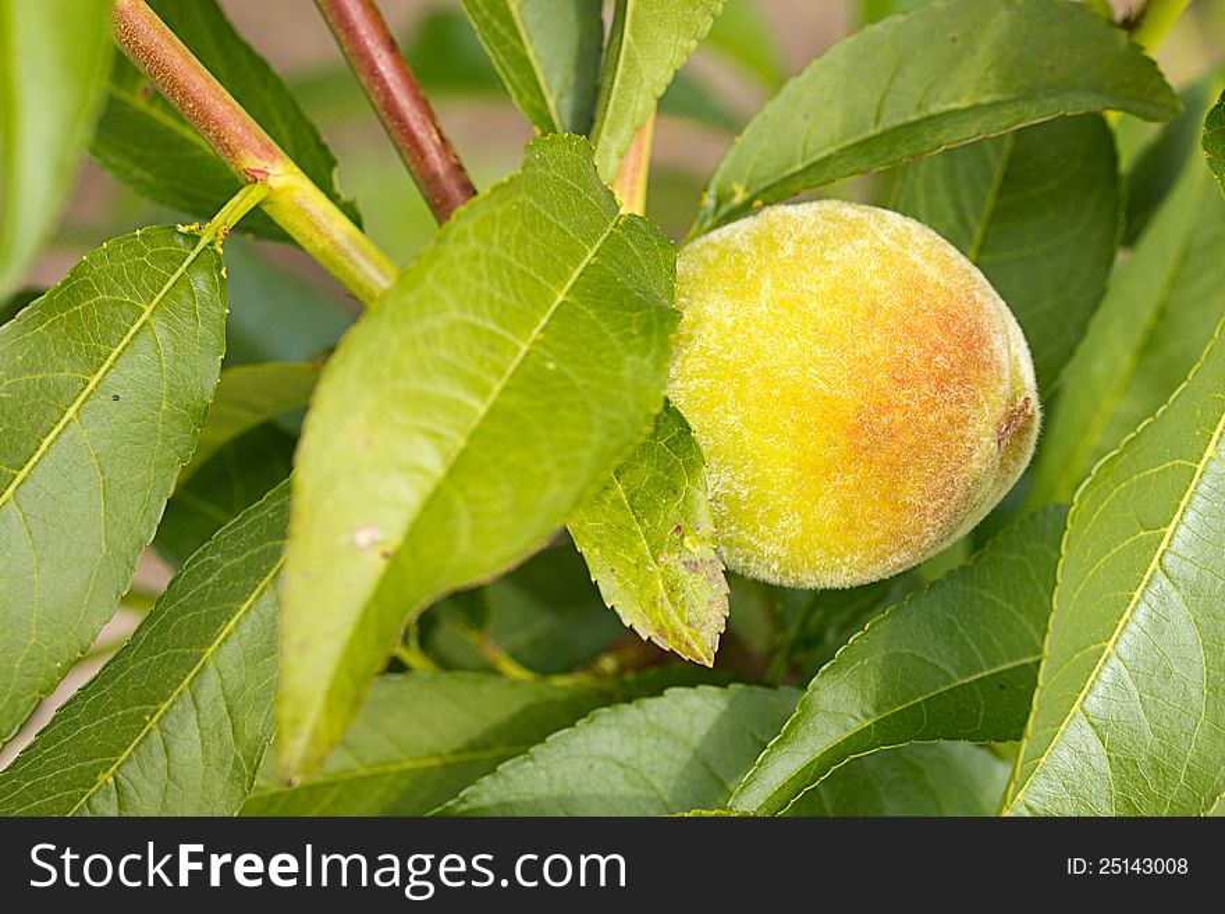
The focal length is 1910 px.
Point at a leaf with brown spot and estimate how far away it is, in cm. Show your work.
Location: (659, 543)
Opposite edges: (664, 409), (675, 651)
Size in pixels = √((675 − 664)² + (651 − 409)²) = 242 px
Physical size ≈ 3.9 cm
Distance = focal length × physical size / size in pixels = 1910 × 3.9 / 242 = 30.8 cm
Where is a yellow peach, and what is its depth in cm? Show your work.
Location: (848, 390)
Opposite edges: (778, 206), (912, 565)
Size in pixels = √((912 − 778)² + (565 − 206)²) = 383 px
Physical size ≈ 6.5 cm
Distance = focal length × physical size / size in pixels = 1910 × 6.5 / 383 = 32.4 cm
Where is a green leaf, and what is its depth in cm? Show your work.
Location: (468, 419)
Opposite edges: (284, 770), (607, 191)
Size in pixels = √((607 − 284)² + (770 − 191)²) = 663 px
Physical size ≈ 9.1 cm
Distance = focal length × physical size / size in pixels = 1910 × 9.1 / 663 = 26.2 cm
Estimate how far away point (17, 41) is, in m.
0.238
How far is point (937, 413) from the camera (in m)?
0.320
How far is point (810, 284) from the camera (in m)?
0.321
